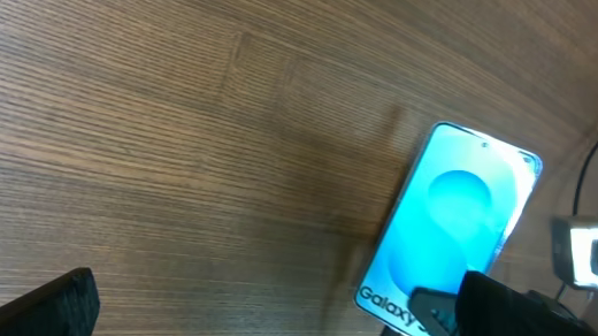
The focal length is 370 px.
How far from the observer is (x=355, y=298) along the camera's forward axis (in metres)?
0.271

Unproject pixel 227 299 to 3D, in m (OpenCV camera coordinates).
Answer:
(-0.046, 0.085, 0.240)

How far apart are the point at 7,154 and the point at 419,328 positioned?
25.8cm

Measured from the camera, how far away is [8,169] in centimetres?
16.9

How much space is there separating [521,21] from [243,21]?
9.83 inches

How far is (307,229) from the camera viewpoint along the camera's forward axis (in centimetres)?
25.8

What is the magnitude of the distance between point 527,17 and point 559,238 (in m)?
0.193

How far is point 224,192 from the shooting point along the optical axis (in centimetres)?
22.4

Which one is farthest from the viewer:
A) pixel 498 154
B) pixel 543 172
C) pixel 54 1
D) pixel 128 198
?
pixel 543 172

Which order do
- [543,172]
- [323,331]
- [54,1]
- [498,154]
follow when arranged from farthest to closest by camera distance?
[543,172]
[323,331]
[498,154]
[54,1]

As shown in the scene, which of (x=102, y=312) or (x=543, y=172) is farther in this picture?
(x=543, y=172)

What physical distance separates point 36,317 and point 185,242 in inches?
5.90

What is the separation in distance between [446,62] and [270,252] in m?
0.194

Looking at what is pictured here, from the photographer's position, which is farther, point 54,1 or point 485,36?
point 485,36

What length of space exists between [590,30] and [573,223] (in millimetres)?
248

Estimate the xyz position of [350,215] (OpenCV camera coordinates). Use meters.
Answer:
(0.037, 0.034, 0.273)

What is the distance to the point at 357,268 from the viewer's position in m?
0.287

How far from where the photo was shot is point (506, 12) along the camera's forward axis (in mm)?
307

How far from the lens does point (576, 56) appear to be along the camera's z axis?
0.366 m

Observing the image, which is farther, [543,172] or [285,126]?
[543,172]

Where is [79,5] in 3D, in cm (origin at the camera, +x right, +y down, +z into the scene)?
(-10.4, -7.7, 16.9)

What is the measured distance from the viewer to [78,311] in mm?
85

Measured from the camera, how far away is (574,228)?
22.8cm
